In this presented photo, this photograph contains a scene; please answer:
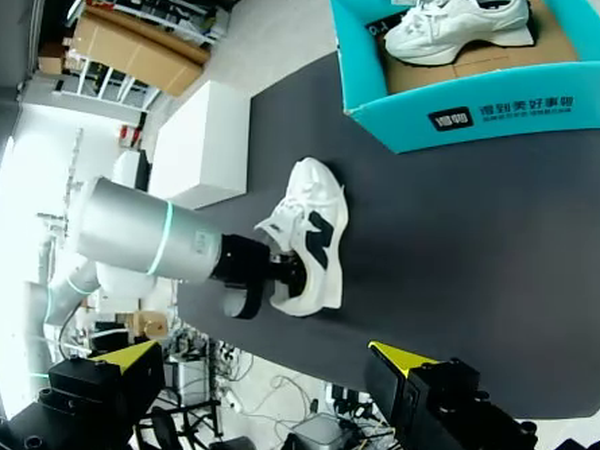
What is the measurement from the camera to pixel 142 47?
8.116 ft

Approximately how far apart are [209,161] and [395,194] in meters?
0.433

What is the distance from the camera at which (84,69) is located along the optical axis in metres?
2.923

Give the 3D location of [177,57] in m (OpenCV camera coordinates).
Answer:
(-1.399, -2.071, 2.786)

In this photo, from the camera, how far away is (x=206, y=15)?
2.787 m

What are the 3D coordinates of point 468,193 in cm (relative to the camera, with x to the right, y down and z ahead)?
(25.2, -5.1, 37.1)

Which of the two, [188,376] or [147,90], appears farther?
[147,90]

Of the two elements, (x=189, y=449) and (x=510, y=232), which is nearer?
(x=510, y=232)

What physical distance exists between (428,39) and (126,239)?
523 mm

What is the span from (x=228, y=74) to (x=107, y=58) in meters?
1.753

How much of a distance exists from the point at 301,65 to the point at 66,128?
4299 mm

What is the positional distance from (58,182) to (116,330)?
2.591 metres

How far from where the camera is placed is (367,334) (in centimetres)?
45.0

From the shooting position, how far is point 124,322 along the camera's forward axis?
3.680m

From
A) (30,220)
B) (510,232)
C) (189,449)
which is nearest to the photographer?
(510,232)

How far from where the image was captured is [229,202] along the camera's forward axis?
775 millimetres

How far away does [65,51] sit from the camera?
2650 millimetres

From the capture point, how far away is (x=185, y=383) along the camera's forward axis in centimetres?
175.5

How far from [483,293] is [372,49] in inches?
18.18

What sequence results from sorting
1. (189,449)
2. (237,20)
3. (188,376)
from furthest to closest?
(237,20) > (189,449) > (188,376)

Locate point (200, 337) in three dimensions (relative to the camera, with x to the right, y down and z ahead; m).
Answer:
(-0.769, 0.878, 2.009)

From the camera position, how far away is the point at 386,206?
1.520 feet
